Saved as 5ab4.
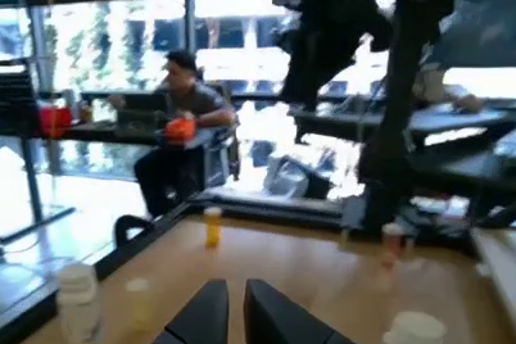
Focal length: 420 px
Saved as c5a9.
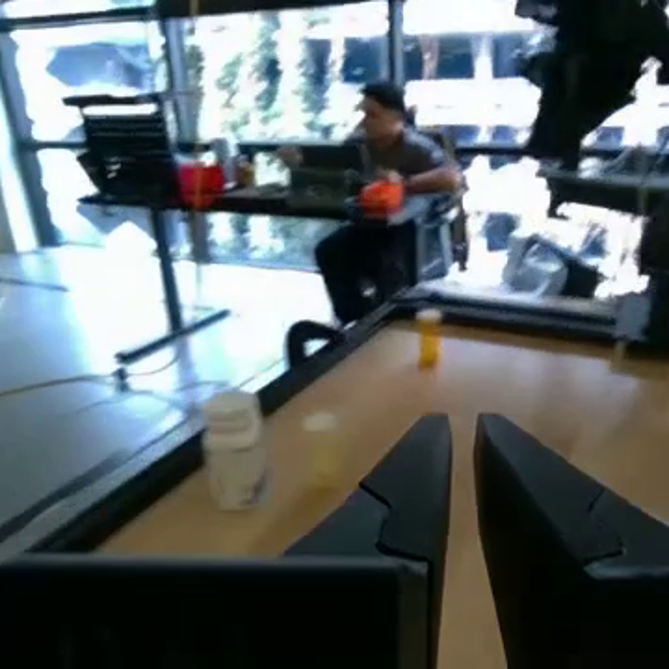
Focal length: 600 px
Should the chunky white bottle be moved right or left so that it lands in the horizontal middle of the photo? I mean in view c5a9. Right.
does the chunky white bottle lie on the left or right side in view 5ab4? Left.
